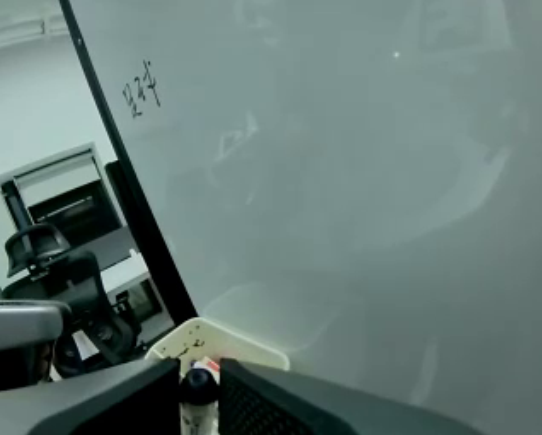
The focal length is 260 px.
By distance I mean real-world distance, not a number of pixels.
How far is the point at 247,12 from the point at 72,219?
2.381 metres

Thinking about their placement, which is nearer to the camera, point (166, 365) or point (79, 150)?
point (166, 365)

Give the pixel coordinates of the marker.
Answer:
(196, 420)

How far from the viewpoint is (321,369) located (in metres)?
0.144

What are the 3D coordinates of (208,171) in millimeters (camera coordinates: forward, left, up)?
(139, 34, 26)

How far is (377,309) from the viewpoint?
10.6cm

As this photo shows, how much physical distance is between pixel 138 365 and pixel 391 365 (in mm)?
114

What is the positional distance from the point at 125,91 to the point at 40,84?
2.466 m

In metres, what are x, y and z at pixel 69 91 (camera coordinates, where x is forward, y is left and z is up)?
(1.677, 1.677, 1.153)

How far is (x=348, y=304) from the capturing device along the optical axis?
0.115 meters

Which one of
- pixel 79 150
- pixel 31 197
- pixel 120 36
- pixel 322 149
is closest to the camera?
pixel 322 149

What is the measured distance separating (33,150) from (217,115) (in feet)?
7.714

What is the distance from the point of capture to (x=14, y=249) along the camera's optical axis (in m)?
0.807

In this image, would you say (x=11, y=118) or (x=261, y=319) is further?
(x=11, y=118)

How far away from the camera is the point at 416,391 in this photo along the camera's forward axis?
0.347ft

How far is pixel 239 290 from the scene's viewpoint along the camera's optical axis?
16.7cm

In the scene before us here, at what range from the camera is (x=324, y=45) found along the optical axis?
0.078 meters

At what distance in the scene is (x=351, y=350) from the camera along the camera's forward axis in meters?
0.123
